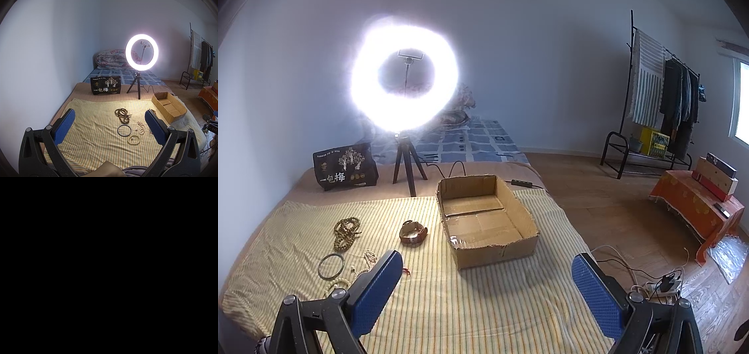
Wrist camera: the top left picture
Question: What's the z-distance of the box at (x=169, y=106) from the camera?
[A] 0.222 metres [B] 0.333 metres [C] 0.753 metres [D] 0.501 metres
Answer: D

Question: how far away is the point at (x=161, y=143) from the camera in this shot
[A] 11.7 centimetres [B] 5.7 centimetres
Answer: B

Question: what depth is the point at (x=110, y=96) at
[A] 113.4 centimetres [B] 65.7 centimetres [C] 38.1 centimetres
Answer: B

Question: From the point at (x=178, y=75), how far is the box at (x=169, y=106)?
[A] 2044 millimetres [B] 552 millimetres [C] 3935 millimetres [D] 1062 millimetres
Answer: A

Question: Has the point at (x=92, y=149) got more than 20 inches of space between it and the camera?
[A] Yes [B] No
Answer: B

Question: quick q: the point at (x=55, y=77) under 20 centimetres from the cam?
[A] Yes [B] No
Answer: B

